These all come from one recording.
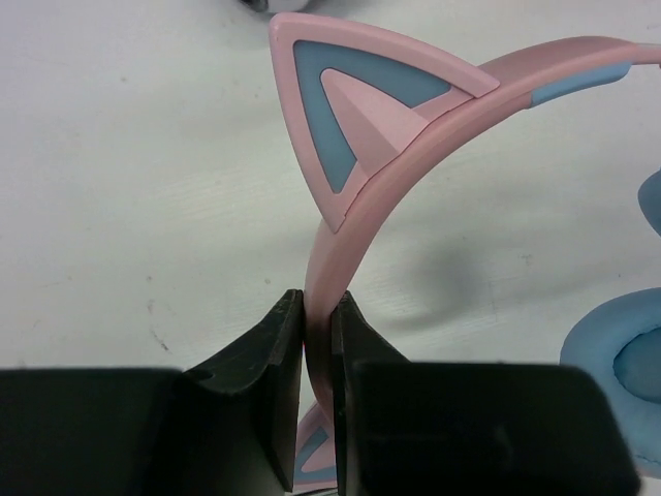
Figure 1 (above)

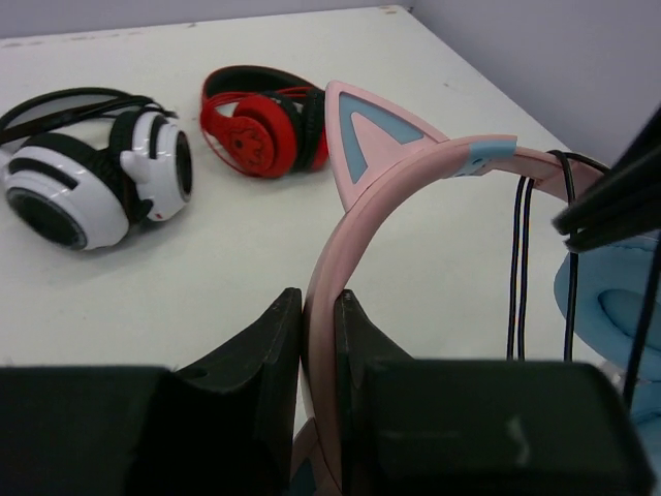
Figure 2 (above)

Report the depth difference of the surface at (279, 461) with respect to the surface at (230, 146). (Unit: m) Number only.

-0.330

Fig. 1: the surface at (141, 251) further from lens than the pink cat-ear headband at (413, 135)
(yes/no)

Yes

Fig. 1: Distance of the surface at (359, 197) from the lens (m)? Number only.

0.104

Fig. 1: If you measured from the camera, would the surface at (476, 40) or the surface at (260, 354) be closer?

surface at (260, 354)

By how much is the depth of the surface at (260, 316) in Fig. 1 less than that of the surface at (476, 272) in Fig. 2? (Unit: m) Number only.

0.136

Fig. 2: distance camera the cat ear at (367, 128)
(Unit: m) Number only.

0.152

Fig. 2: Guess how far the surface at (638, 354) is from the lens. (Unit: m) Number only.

0.174

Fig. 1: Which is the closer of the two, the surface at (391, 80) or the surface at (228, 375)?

surface at (228, 375)

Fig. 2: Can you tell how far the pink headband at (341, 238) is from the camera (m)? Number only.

0.138

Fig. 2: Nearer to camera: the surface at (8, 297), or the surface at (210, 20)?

surface at (8, 297)

